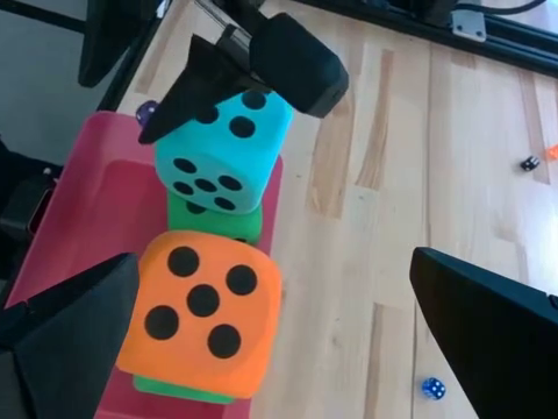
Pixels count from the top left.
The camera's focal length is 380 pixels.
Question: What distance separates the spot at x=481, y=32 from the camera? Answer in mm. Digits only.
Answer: 568

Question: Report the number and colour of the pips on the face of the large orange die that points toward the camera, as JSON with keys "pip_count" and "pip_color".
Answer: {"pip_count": 5, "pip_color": "black"}

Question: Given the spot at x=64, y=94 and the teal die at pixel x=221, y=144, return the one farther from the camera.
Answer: spot at x=64, y=94

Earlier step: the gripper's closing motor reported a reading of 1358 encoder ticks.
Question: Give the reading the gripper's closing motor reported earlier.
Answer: 1358 encoder ticks

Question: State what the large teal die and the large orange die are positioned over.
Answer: Both large dice are over the pink-red tray, with green dice partly visible beneath them.

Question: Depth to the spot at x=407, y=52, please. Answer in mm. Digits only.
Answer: 555

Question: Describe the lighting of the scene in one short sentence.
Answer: The scene is brightly and fairly evenly lit, with the pale wooden table clearly visible.

